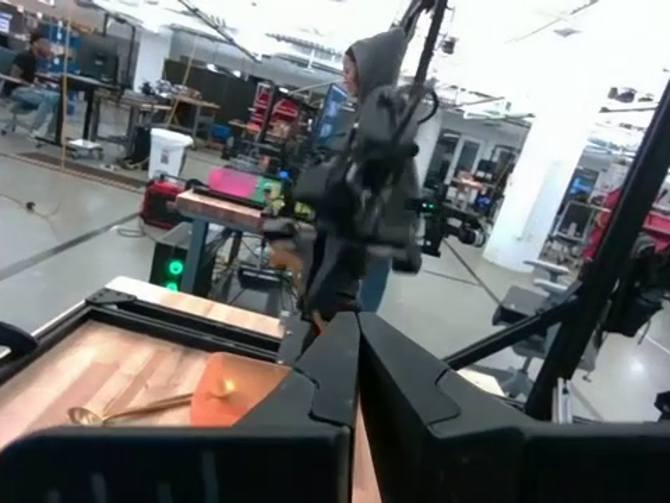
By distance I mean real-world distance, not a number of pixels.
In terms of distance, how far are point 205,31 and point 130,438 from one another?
18.932ft

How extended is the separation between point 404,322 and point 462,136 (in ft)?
9.23

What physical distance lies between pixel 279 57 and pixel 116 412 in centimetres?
519.8

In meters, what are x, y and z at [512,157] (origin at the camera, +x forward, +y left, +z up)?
(5.163, -1.994, 1.059)

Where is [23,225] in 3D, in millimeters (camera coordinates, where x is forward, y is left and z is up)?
(3225, 2311, 191)

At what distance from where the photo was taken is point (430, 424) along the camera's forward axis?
2.32 inches

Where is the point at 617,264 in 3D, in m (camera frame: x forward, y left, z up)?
(0.654, -0.400, -0.019)

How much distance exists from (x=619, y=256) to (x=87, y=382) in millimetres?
742

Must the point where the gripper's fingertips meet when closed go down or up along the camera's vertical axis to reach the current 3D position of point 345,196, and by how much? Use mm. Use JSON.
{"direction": "up", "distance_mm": 74}

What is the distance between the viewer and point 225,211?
171.8cm

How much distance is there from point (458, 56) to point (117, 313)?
5044mm

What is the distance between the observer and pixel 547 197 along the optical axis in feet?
16.23

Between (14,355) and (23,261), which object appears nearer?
(14,355)

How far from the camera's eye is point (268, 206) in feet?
6.17

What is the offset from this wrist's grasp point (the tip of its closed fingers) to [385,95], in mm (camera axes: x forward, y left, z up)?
(354, -46, 178)

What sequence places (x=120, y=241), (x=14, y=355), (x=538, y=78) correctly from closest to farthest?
(x=14, y=355) < (x=120, y=241) < (x=538, y=78)

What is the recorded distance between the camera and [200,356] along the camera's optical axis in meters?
0.69

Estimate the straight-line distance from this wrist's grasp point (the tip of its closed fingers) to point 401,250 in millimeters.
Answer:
353

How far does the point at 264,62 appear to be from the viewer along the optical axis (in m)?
5.14

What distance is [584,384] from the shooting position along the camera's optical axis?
3150mm

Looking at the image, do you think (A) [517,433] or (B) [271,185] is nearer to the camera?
(A) [517,433]

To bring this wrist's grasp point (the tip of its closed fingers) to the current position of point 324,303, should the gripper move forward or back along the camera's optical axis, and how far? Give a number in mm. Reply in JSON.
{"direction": "forward", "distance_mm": 361}

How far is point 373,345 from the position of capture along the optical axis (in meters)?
0.09

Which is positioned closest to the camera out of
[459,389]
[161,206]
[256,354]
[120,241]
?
[459,389]

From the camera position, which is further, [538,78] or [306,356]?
[538,78]

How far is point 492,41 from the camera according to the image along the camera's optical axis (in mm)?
4830

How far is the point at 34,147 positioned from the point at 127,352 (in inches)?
229.41
